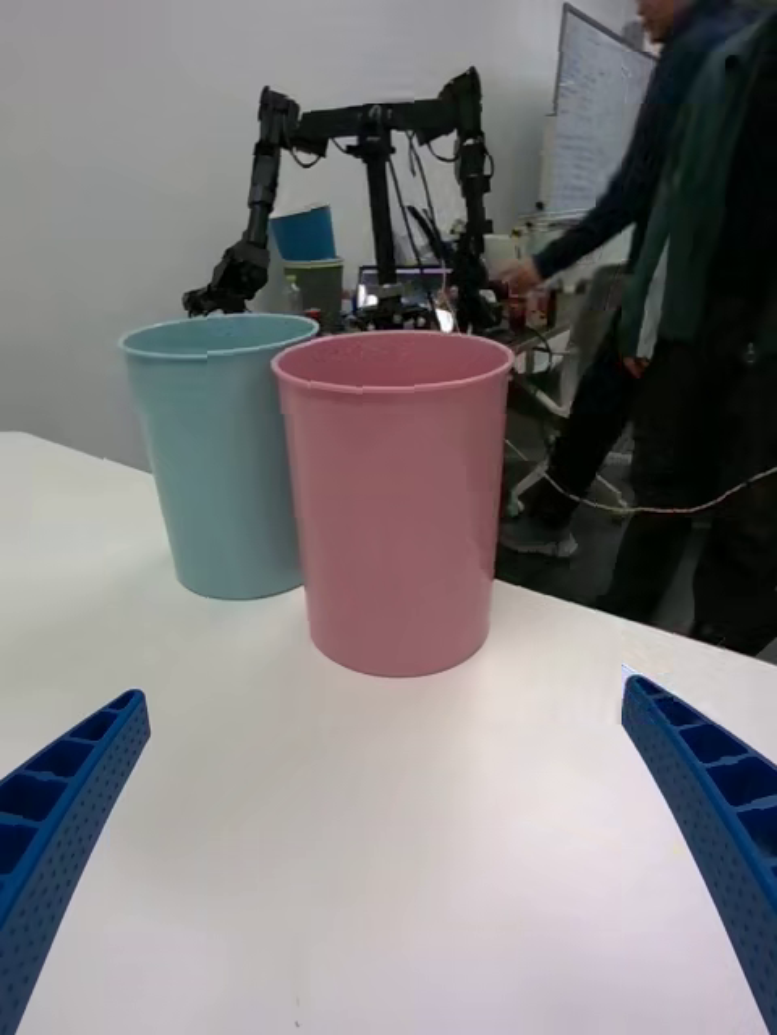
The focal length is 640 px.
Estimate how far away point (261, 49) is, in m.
1.868
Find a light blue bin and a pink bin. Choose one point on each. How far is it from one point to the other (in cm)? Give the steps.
Light blue bin: pixel (217, 468), depth ~ 50.8 cm
Pink bin: pixel (394, 502), depth ~ 40.2 cm
Offset across the image ~ 14.2 cm
Depth offset = 50.8 - 40.2 = 10.6 cm
Straight-line distance = sqrt(offset across the image**2 + depth offset**2) = sqrt(14.2**2 + 10.6**2) = 17.7 cm
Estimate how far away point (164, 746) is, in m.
0.419
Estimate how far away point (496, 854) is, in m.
0.343
